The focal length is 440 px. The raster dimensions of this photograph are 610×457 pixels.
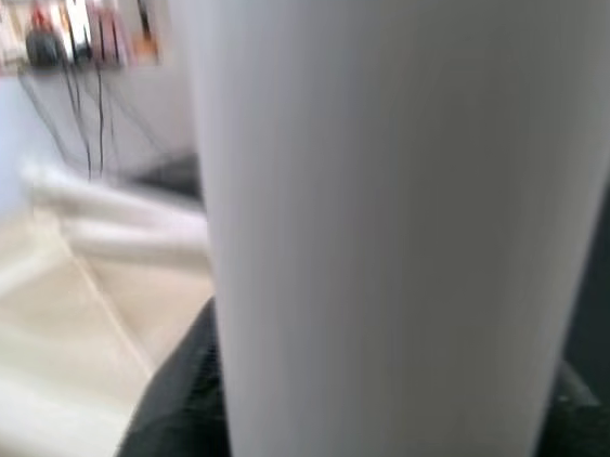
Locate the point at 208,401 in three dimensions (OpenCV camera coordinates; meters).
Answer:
(-0.014, 0.026, 0.065)

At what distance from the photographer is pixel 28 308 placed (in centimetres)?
30.1

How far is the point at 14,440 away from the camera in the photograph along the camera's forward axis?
0.201 metres

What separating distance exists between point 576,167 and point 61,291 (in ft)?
1.119

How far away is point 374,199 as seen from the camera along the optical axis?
45 mm

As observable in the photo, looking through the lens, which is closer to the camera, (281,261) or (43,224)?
(281,261)

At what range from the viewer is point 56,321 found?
28.8 centimetres

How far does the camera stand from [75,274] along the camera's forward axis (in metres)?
0.333

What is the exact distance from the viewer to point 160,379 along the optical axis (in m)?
0.070

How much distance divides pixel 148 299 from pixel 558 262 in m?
0.296

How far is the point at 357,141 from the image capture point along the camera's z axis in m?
0.044

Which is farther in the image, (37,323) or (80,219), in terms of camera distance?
(80,219)

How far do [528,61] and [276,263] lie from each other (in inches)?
1.30

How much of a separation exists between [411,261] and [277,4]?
0.029m

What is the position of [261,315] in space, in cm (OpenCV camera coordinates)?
(-0.5, 1.1, 5.6)

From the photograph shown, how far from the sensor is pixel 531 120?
0.043 m

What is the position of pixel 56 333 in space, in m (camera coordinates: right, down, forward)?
(-0.157, 0.066, 0.279)

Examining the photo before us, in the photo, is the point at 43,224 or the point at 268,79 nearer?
the point at 268,79

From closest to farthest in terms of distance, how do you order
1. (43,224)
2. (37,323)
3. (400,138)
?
(400,138), (37,323), (43,224)

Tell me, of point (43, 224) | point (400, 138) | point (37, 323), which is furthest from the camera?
point (43, 224)

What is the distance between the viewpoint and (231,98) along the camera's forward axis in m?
0.049

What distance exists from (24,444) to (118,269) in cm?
16.1
